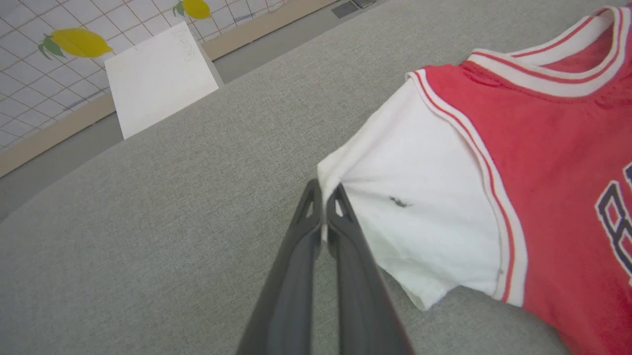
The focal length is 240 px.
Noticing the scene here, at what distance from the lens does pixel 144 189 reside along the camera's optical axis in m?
0.196

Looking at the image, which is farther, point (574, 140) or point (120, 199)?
point (120, 199)

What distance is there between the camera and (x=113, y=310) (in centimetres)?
16.2

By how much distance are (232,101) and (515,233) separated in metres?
0.235

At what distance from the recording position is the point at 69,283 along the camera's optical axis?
0.174 metres

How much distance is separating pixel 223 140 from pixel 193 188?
0.152 ft

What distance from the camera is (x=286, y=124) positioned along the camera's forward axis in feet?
0.663

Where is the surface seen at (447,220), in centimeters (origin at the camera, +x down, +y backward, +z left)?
(2.9, -13.5, -7.4)

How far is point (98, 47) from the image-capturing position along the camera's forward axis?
0.518 meters

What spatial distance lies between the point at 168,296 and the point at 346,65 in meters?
0.232

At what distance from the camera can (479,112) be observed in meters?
0.168

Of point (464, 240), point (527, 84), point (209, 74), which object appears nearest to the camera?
point (464, 240)

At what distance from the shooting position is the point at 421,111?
6.40 inches

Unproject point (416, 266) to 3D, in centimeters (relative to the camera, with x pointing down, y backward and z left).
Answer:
(5.4, -13.1, -5.5)

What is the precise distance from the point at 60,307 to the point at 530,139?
1.191ft

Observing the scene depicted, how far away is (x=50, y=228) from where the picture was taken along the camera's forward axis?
7.74 inches

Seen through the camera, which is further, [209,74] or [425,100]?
[209,74]

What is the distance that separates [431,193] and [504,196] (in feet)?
0.161

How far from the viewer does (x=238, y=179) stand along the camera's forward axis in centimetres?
18.7

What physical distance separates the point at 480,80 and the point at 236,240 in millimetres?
219

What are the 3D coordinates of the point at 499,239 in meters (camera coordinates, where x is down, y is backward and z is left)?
(0.041, -0.136, -0.106)

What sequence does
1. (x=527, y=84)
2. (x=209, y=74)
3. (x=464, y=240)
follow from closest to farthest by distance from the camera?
(x=464, y=240), (x=527, y=84), (x=209, y=74)

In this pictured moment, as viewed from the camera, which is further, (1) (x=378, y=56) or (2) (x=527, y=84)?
(1) (x=378, y=56)
